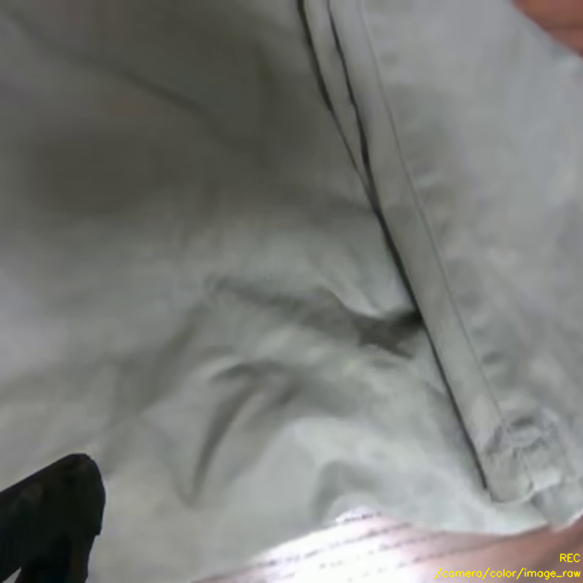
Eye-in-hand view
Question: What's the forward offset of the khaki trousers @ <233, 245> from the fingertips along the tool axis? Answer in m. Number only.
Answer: 0.107

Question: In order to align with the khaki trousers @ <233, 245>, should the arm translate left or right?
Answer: left

